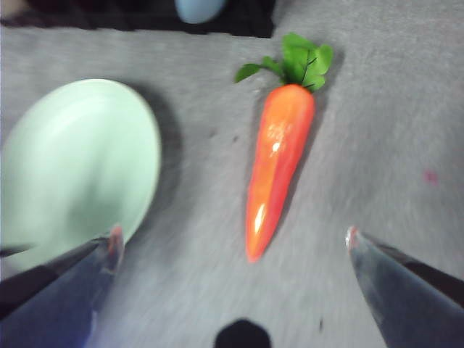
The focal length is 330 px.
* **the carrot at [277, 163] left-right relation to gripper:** right
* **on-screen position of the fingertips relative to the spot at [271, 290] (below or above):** above
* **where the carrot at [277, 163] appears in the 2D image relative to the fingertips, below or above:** above
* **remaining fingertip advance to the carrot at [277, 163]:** 12.0 cm
